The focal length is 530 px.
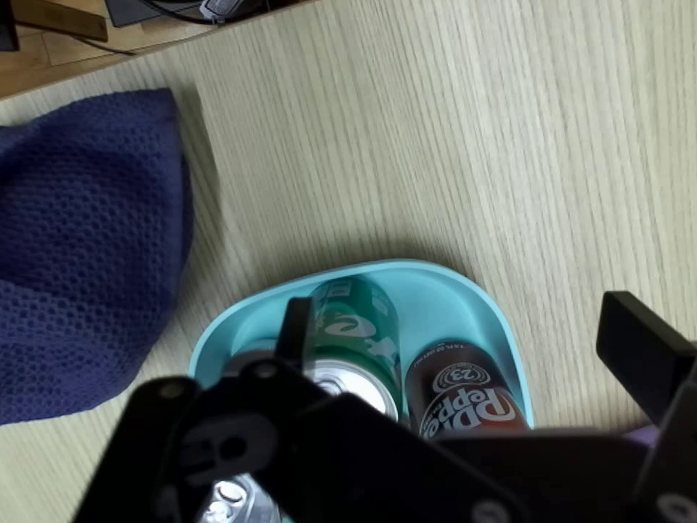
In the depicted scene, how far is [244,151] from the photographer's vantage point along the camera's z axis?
297mm

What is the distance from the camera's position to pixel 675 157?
0.936ft

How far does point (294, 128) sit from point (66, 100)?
12.5 centimetres

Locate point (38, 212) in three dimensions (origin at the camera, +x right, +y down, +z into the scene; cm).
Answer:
(-14.1, -2.2, 24.4)

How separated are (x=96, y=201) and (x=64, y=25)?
16.2 centimetres

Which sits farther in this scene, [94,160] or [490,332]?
[490,332]

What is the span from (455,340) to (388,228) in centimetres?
8.0

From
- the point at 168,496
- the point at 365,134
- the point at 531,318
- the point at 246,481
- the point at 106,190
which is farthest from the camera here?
the point at 531,318

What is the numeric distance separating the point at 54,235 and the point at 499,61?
0.233 metres

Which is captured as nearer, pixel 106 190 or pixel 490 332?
pixel 106 190

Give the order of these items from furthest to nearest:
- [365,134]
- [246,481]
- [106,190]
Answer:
1. [365,134]
2. [106,190]
3. [246,481]

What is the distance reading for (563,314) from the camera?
0.318 m

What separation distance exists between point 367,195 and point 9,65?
0.934 m

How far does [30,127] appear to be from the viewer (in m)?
0.252

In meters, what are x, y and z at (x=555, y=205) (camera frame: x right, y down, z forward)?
(0.116, -0.031, 0.298)

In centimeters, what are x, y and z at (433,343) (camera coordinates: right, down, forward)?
(5.2, 5.0, 32.4)

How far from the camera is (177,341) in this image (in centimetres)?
33.7

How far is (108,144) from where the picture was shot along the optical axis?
25.7 centimetres

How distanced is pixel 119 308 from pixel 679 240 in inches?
12.00

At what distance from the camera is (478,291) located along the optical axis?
29.2 centimetres

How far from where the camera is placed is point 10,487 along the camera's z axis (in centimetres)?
38.2

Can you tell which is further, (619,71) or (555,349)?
(555,349)

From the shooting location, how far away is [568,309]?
0.317 m
